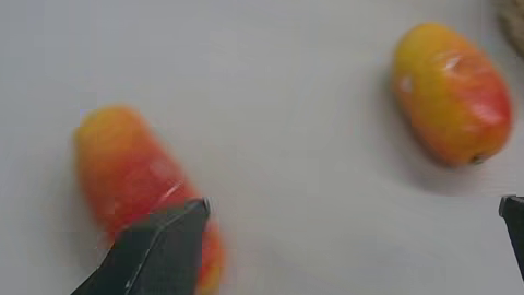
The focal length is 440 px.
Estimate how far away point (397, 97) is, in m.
0.263
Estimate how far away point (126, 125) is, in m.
0.200
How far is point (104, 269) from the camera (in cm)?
6.7
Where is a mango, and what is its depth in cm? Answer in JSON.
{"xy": [451, 92], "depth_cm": 22.8}
